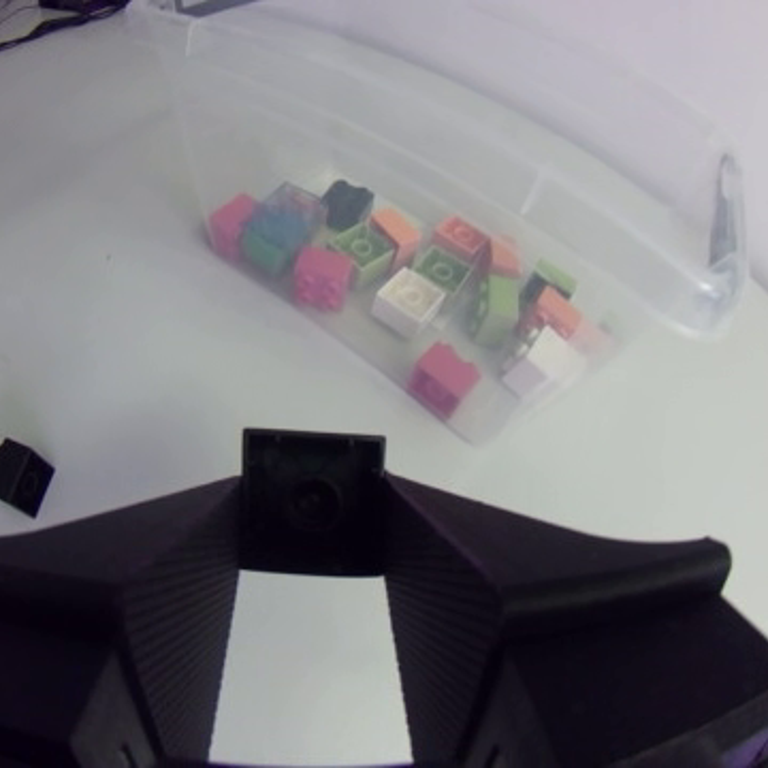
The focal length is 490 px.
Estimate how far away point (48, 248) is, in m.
0.322
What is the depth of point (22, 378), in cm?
26.4
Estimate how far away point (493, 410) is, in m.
0.225
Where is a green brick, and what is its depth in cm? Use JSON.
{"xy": [363, 244], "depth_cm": 20.6}
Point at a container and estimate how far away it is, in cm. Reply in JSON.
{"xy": [387, 178], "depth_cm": 16.2}
